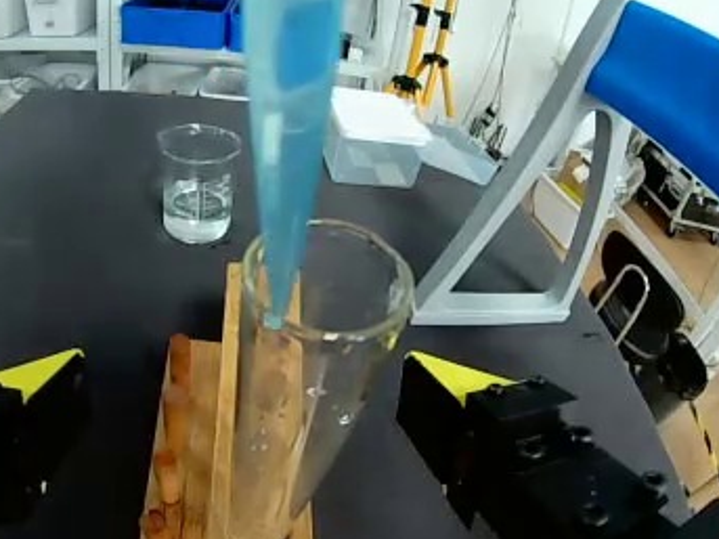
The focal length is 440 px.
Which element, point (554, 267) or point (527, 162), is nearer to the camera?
point (527, 162)

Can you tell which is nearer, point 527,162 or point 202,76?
point 527,162

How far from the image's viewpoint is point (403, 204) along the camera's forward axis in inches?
18.77

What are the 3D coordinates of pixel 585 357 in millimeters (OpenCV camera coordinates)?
(210, 85, 361)

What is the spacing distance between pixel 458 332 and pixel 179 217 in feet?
0.80

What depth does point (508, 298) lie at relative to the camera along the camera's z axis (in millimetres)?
374

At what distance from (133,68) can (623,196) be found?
2.98m

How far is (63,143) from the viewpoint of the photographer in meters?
0.41

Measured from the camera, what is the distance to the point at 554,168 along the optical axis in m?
2.20

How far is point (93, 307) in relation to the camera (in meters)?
0.27

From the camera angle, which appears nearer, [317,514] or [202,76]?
[317,514]

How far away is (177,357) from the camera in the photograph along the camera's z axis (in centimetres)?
19.4

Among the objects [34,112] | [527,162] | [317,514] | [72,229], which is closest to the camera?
[317,514]

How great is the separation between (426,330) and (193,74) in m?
1.90

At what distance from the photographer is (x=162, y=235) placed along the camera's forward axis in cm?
34.5

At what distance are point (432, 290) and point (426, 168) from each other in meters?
0.27

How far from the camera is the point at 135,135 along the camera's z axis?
453 millimetres

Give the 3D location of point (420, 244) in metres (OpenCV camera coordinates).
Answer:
(0.059, -0.023, 0.428)

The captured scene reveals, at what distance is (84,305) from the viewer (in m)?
0.27

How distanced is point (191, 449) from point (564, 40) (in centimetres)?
291.3

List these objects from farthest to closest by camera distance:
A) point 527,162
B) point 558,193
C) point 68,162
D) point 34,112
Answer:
1. point 558,193
2. point 34,112
3. point 68,162
4. point 527,162

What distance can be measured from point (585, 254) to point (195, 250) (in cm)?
32.5

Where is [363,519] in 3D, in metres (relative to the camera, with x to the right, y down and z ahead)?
(0.011, 0.139, 0.220)
